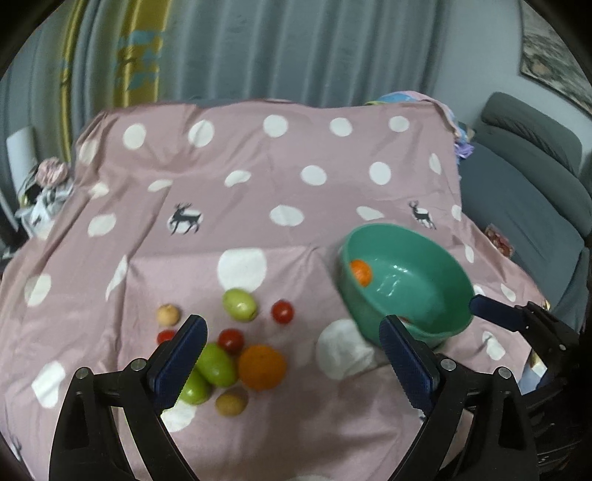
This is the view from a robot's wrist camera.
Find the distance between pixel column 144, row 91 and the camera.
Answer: It's 613 millimeters away.
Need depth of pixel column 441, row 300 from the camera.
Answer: Approximately 306 millimeters.
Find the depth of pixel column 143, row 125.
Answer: It's roughly 427 millimeters from the lens.
